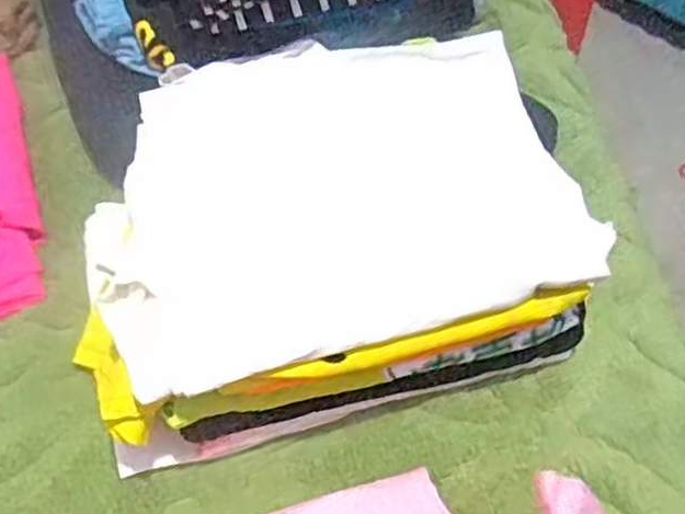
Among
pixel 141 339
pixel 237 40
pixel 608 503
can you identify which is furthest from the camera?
pixel 237 40

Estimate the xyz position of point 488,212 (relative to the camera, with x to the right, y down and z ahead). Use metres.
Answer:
(0.083, -0.026, 0.447)

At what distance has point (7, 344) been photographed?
53.1cm

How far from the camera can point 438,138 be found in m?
0.500

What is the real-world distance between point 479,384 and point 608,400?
0.084 metres

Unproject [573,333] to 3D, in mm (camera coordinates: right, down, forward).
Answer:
(147, 49, 495)

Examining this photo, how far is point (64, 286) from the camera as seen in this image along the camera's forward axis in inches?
21.56

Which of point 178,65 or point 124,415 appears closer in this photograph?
point 124,415

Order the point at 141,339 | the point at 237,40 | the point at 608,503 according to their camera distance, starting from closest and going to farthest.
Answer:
1. the point at 141,339
2. the point at 608,503
3. the point at 237,40

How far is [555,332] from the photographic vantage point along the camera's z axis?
0.470m

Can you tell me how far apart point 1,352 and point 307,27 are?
11.96 inches

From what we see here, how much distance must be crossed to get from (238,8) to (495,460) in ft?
1.061

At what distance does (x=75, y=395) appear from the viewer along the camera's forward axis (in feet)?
1.642

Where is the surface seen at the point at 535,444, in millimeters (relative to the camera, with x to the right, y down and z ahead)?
(118, 115, 476)

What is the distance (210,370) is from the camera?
39.6 cm

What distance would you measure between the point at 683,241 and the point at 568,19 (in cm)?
33.7

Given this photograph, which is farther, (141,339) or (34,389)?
(34,389)

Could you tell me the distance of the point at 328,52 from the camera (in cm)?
53.4

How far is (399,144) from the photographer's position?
50.3 centimetres

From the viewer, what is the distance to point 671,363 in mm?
529

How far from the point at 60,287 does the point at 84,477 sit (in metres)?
0.144

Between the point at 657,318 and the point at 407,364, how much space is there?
213mm

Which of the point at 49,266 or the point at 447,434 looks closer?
the point at 447,434
